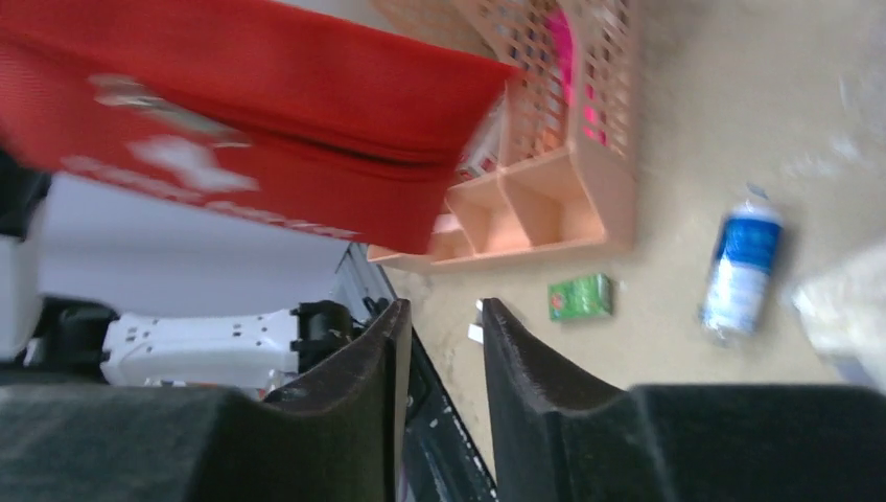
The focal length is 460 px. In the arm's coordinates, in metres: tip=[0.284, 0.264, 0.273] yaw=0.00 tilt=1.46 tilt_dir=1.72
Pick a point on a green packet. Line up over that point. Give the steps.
Green packet: pixel (580, 297)
Going straight down, the gripper lands at: (763, 396)
Error right in the image ≈ -0.110 m
Error up in the image ≈ 0.099 m
Image right, in the arm's axes = (cos(yaw), sin(yaw)) = (cos(0.00), sin(0.00)) = (1.000, 0.000)
Image up, in the arm's axes = (-sin(yaw), cos(yaw)) = (0.000, 1.000)
Move = error right · image right + error up · image up = -0.110 · (1.000, 0.000) + 0.099 · (0.000, 1.000) = (-0.110, 0.099) m
New position = tip + move = (0.284, 0.264) + (-0.110, 0.099) = (0.174, 0.363) m
Distance to move = √((-0.110)² + 0.099²) = 0.148 m
Already lined up (within 0.02 m)? 0.148 ≥ 0.02, so no
